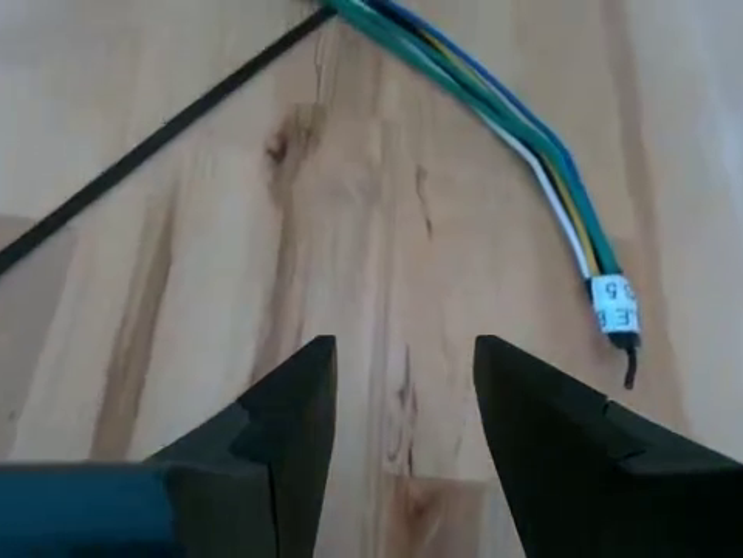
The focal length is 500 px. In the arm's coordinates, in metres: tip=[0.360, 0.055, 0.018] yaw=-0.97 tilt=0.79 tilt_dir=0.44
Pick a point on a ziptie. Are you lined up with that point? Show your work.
Ziptie: at (107, 180)
Where the gripper would land if it went straight down: (382, 392)
Error right in the image: about -0.082 m
Error up in the image: about 0.056 m
Image right, in the arm's axes = (cos(yaw), sin(yaw)) = (cos(-0.97), sin(-0.97)) = (0.565, -0.825)
Image up, in the arm's axes = (-sin(yaw), cos(yaw)) = (0.825, 0.565)
Move = error right * image right + error up * image up = -0.082 * (0.565, -0.825) + 0.056 * (0.825, 0.565) = (0.000, 0.099) m
New position = tip + move = (0.360, 0.055) + (0.000, 0.099) = (0.360, 0.154) m
Length of the move = sqrt(0.000^2 + 0.099^2) = 0.099 m
Lined up (within 0.02 m)? 0.099 >= 0.02, so no
